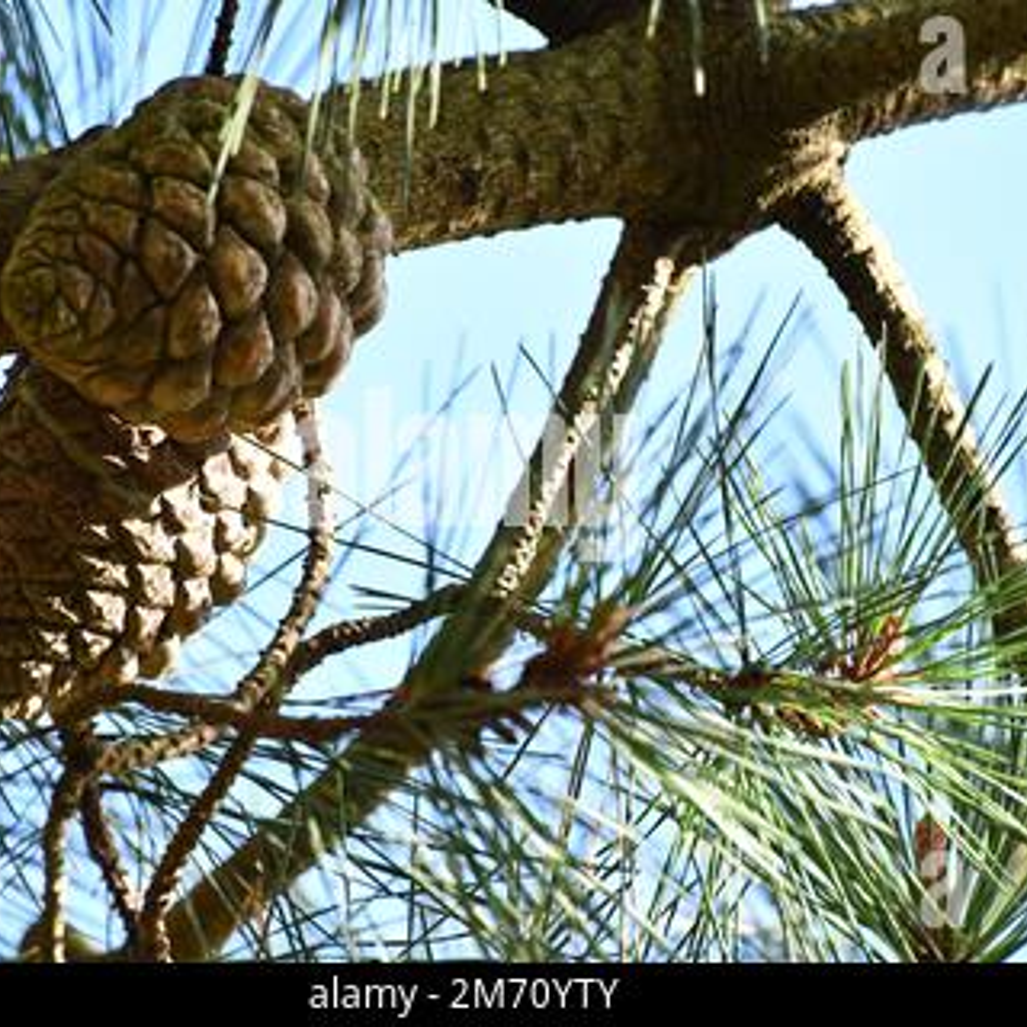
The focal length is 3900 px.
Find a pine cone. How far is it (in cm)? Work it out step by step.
Position in the image: (200, 264)
Opposite edges: (17, 335), (373, 200)
Apparent size = √((373 − 17)² + (335 − 200)²) = 381 px
Real size ≈ 9.1 cm
Depth = focal length × real size / apparent size = 3900 × 9.1 / 381 = 93.1 cm
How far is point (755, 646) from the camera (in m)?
0.957
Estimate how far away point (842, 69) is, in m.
1.095
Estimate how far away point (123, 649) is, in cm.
102.2
